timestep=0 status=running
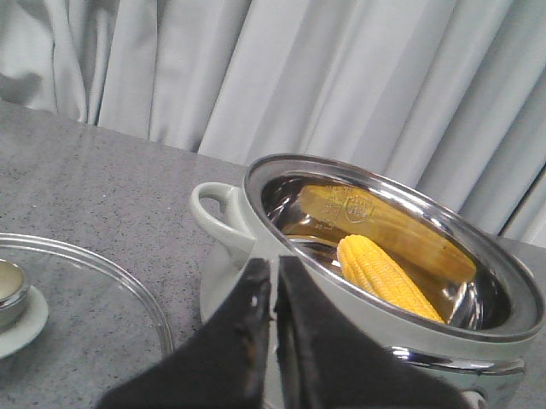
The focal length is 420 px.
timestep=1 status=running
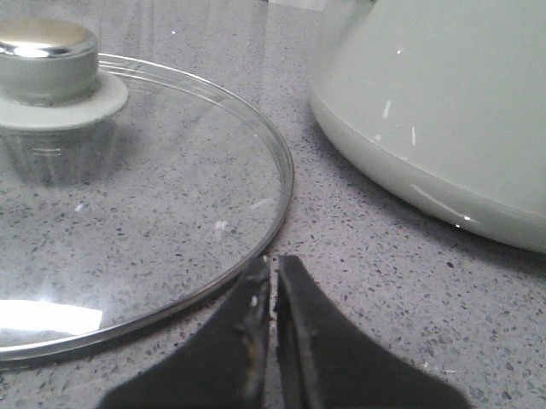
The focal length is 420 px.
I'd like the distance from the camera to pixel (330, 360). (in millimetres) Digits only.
64
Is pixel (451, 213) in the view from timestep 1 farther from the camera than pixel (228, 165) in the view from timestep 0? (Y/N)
N
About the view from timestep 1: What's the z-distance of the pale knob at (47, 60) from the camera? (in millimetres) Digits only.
177
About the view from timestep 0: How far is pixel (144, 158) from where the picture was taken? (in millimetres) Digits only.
630
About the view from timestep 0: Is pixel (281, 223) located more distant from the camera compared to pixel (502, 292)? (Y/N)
Y
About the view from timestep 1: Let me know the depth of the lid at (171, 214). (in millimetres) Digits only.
201
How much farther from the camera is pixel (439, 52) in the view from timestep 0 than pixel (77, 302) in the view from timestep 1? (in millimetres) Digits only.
527
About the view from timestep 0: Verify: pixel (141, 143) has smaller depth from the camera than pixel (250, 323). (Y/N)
N
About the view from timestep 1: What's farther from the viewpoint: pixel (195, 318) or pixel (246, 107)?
pixel (246, 107)
